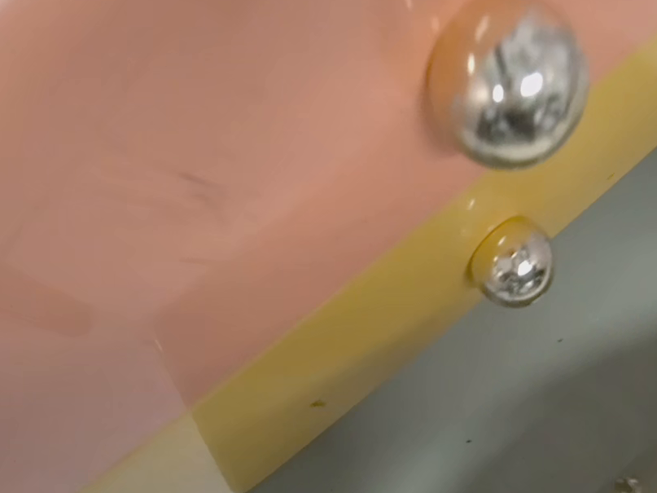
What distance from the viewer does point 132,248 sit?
6.9 cm

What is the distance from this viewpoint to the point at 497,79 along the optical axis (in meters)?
0.061

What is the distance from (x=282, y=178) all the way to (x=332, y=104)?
1.1 centimetres

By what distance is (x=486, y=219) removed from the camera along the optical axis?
13.0 centimetres

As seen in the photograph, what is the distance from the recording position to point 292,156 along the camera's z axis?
7.0 cm

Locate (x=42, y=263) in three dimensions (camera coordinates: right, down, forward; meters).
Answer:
(-0.030, 0.002, 0.066)

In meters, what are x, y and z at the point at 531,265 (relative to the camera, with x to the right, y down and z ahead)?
(0.055, 0.005, 0.139)

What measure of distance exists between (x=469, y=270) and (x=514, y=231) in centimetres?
1.7

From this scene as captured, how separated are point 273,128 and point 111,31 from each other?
0.019 m

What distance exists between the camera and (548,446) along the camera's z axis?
0.243 meters

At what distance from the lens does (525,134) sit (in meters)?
0.063

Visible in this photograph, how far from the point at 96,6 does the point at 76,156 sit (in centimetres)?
1.4

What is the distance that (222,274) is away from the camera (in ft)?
0.258

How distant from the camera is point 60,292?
0.070 metres

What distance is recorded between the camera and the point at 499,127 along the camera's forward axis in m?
0.063

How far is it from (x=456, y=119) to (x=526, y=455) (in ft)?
0.733

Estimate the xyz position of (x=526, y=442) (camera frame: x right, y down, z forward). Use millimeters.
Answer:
(95, 88, 246)
